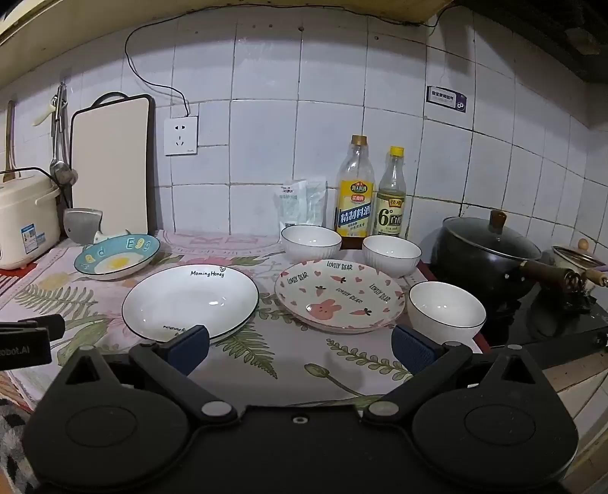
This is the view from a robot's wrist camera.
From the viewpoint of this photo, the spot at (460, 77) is 501 millimeters away.
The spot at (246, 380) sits 285 millimeters from the camera.
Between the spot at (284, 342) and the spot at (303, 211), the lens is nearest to the spot at (284, 342).
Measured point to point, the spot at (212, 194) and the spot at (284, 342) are 432 millimeters apart.
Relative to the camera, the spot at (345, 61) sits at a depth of 504 millimeters.
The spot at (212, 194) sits 636 millimeters from the camera.
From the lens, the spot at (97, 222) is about 582 millimeters away.
